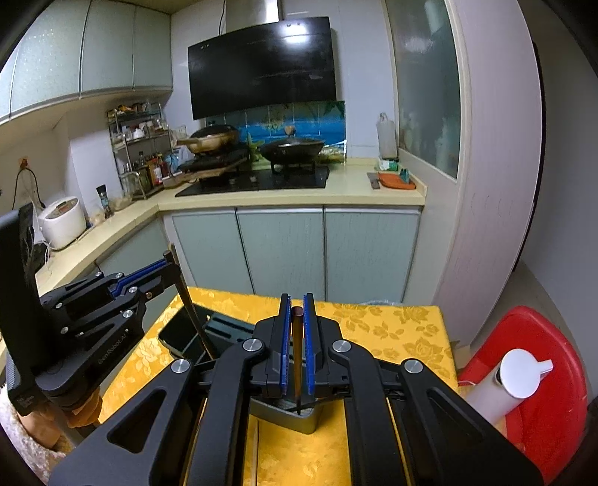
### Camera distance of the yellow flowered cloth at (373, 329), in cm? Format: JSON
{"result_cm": 42.7}

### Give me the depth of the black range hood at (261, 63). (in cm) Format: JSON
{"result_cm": 93.1}

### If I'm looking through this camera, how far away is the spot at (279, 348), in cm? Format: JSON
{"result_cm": 7.8}

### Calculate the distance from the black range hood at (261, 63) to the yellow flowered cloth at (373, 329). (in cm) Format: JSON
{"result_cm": 129.2}

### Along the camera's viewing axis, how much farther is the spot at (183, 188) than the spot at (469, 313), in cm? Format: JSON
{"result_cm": 51.2}

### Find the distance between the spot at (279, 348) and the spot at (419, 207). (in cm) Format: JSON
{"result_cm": 87.5}

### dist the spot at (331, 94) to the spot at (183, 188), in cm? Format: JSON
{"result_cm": 96.0}

